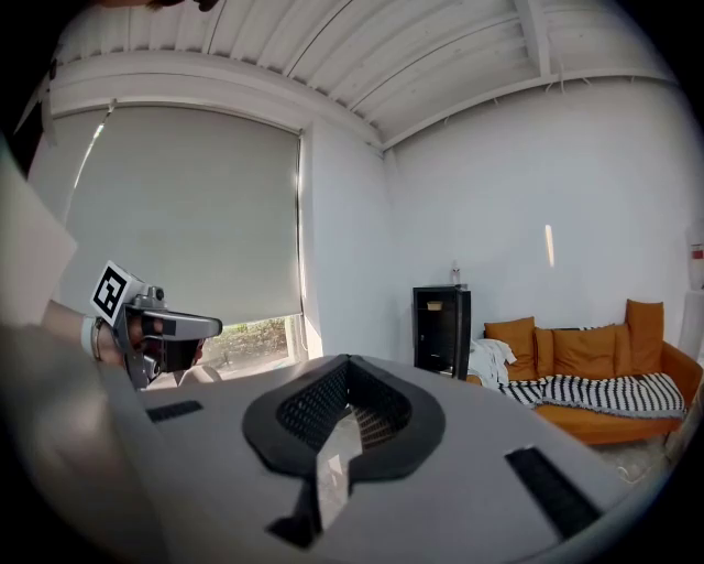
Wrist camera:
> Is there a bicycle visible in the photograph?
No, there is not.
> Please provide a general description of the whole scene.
The photograph shows a white-walled room seen through a wide-angle lens, with an orange sofa and a black cabinet-like unit on the right. On the left, a hand holds a grey device bearing a black-and-white square marker in front of a large window covered mostly by a grey blind. Grey and black parts of the gripper fill the foreground.
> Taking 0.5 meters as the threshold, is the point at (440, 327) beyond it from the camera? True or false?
True.
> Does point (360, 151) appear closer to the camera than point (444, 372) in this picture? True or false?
False.
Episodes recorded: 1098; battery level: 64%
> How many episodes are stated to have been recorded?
1098 episodes
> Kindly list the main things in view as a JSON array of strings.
["orange sofa", "orange cushions", "black-and-white striped cloth", "white cloth", "black cabinet-like unit", "clear bottle", "window", "grey blind", "hand", "grey handheld device", "black-and-white square marker"]
